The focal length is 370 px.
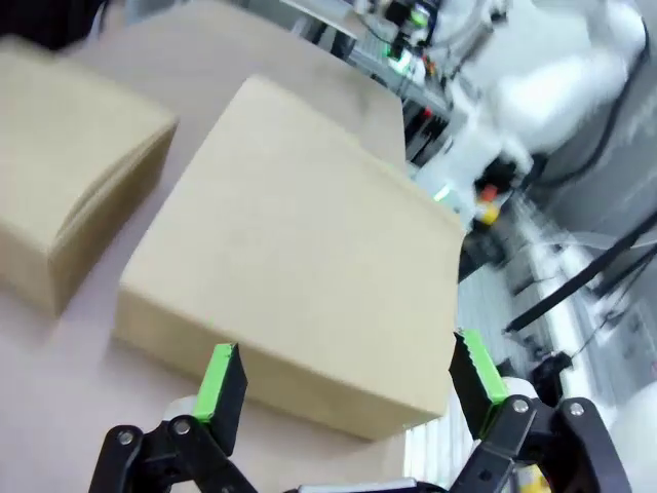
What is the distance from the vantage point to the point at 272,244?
26.4 centimetres

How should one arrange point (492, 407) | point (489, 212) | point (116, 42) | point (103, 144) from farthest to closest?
1. point (489, 212)
2. point (116, 42)
3. point (103, 144)
4. point (492, 407)

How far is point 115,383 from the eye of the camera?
225 millimetres

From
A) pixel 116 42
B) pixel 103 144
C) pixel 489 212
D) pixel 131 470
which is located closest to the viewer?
pixel 131 470

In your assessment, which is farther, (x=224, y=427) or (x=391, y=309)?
(x=391, y=309)

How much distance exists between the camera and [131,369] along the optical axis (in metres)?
0.238

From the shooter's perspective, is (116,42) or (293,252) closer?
(293,252)

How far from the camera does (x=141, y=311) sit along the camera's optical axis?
0.209 m

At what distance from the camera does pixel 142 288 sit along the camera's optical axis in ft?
0.646

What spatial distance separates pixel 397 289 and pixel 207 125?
327 mm

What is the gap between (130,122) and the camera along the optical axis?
0.868 feet

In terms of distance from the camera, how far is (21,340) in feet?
0.644

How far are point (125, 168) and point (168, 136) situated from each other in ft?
0.234

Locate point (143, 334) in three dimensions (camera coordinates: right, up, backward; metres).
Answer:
(-0.127, -0.057, -0.231)

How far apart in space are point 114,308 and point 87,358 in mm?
48

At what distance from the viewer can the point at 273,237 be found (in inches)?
10.57

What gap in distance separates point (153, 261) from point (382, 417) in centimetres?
19.9

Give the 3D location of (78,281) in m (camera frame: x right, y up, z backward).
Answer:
(-0.193, -0.023, -0.243)

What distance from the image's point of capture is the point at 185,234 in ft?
0.760

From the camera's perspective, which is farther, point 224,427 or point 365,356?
point 365,356

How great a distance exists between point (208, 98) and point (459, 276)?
0.604 metres

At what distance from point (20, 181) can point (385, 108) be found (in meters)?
0.793

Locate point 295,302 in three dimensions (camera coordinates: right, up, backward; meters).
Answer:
(-0.022, -0.034, -0.246)
